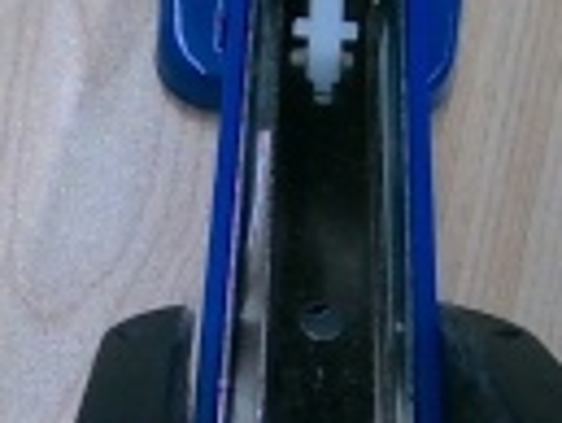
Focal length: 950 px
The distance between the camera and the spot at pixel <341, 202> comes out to 4.0 inches.
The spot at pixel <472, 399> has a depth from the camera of 3.4 inches.
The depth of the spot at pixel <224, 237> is 3.9 inches.
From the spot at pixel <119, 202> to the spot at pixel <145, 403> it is 3.1 inches.
